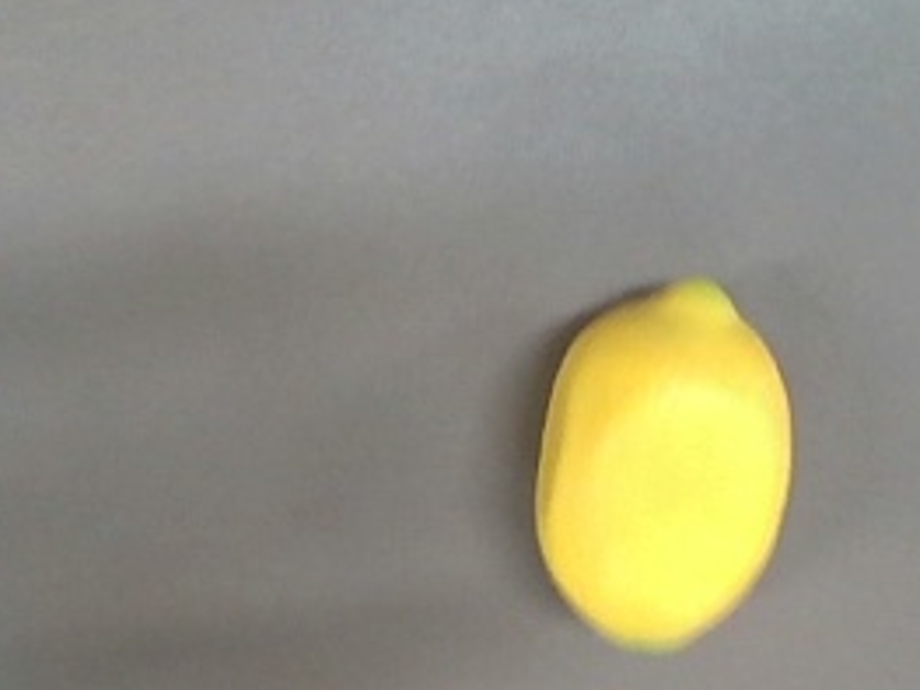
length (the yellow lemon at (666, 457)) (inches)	4
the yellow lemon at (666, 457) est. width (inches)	2
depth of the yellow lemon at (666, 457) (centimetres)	31
